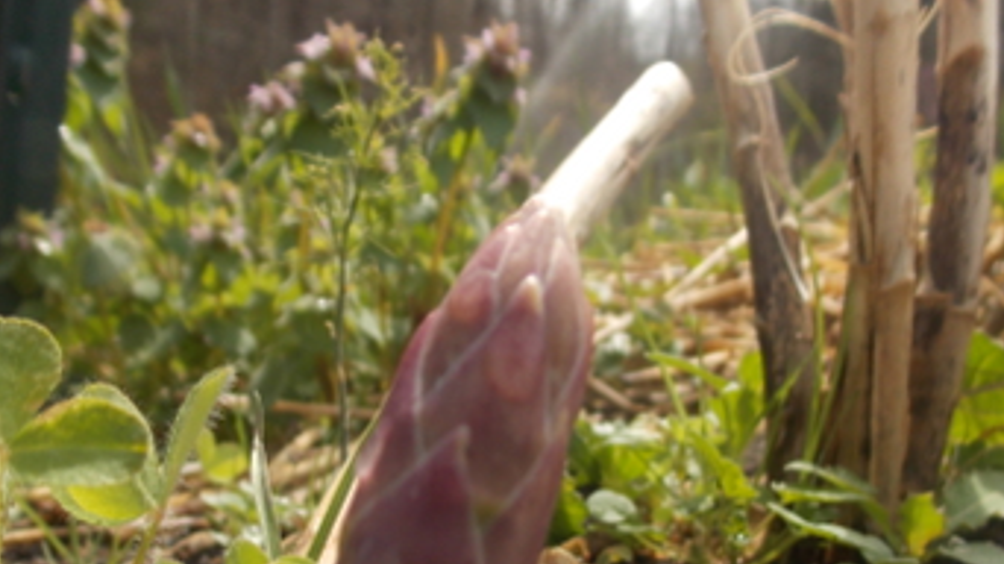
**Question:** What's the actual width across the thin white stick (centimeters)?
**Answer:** 0.8 cm

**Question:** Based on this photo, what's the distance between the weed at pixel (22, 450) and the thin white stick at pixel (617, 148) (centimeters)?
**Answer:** 9.3 cm

